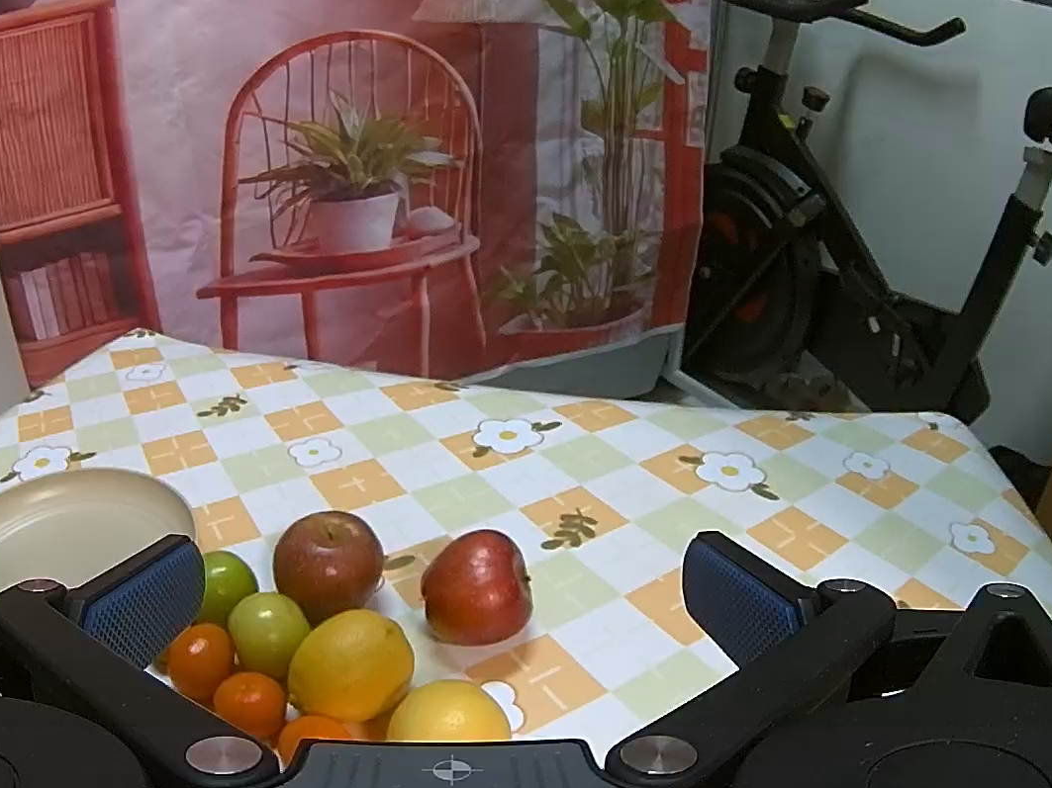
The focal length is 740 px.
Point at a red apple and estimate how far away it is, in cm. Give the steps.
Location: (474, 587)
Edges: (465, 534), (486, 644)
Span in pixels = √((486 - 465)² + (644 - 534)²) = 112 px
True span ≈ 6.0 cm
Distance from the camera = focal length · true span / span in pixels = 740 · 6.0 / 112 = 39.6 cm
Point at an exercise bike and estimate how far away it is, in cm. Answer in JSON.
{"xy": [787, 284], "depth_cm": 134.9}
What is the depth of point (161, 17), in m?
0.845
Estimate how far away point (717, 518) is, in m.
0.488
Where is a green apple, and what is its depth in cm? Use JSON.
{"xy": [270, 627], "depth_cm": 35.7}
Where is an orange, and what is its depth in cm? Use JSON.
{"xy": [248, 698], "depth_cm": 32.9}
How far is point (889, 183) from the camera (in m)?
1.339
